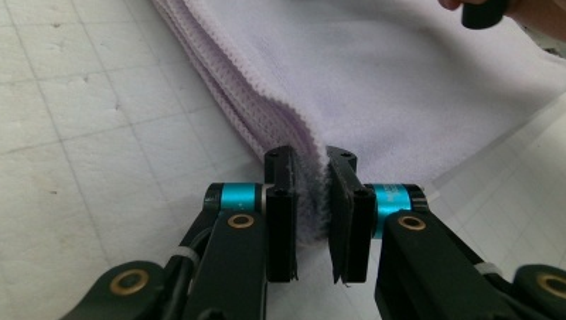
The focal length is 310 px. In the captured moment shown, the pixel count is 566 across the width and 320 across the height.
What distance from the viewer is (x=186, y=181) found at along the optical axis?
10.0 centimetres

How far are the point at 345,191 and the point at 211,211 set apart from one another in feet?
0.111

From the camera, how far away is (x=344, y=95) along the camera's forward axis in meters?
0.155

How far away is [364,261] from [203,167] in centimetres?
6.0

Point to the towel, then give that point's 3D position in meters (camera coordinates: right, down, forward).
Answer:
(374, 74), at (0.053, -0.049, 0.178)

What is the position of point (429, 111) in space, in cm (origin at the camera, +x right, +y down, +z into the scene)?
(8.8, -2.9, 18.5)

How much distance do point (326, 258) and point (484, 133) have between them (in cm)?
16.6

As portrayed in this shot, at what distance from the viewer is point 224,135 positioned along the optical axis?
0.364 feet

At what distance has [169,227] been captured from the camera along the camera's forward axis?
91 mm

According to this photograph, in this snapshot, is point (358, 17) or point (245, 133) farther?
point (358, 17)

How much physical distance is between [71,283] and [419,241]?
82mm

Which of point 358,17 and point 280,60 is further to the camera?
point 358,17

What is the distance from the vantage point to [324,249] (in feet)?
0.313

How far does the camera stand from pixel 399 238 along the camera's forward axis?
64mm

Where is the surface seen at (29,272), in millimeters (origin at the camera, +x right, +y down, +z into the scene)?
(-61, 27, 72)

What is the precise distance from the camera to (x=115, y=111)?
102mm

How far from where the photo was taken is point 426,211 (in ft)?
0.255

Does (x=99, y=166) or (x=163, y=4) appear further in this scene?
(x=163, y=4)
